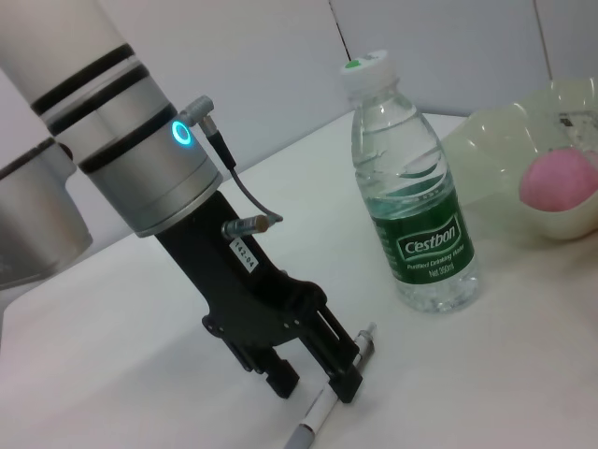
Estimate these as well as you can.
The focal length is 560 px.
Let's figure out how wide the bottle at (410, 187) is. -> 5.7cm
